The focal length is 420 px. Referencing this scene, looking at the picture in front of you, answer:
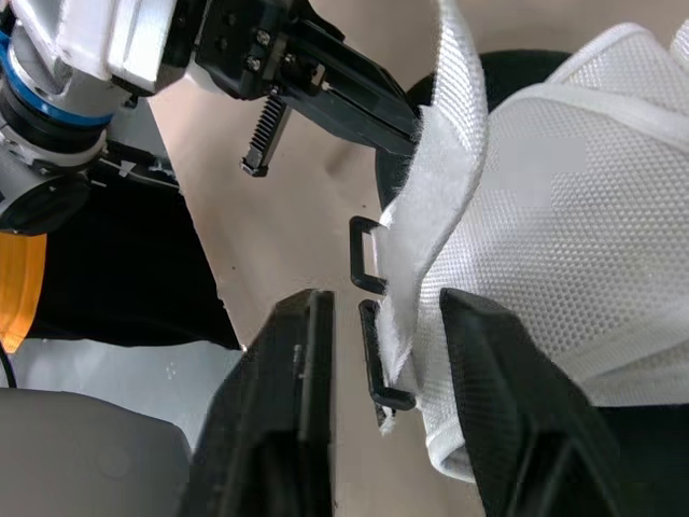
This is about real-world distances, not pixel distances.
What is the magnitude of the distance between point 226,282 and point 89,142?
0.407 ft

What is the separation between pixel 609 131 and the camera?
0.110 m

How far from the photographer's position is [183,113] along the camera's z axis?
358mm

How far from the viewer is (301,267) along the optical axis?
0.796 ft

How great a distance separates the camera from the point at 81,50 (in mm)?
123

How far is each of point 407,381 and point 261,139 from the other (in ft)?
0.485

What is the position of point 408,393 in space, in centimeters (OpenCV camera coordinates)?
(1.6, 3.4, 10.8)

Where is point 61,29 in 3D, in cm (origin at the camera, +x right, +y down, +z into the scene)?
(-8.2, -6.7, 12.0)

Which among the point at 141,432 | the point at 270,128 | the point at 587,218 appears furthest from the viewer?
the point at 141,432

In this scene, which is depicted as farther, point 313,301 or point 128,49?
point 128,49

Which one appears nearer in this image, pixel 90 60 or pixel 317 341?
pixel 317 341

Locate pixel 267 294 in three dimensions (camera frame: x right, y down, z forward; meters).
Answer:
(-0.048, 0.020, 0.259)

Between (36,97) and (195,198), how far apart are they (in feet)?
0.397

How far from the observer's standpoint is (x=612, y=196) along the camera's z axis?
0.104 m

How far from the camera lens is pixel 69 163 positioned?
10.61 inches

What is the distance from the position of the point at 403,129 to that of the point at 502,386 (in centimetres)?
12.0

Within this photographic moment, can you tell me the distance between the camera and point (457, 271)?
0.119 metres

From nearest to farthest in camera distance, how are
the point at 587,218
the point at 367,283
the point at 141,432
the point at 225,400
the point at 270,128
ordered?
the point at 225,400 → the point at 587,218 → the point at 367,283 → the point at 270,128 → the point at 141,432

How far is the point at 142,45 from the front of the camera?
122 millimetres

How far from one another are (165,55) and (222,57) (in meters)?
0.035

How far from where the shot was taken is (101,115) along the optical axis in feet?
0.817

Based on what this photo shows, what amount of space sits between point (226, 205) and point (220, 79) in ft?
0.458

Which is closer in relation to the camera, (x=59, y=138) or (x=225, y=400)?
(x=225, y=400)
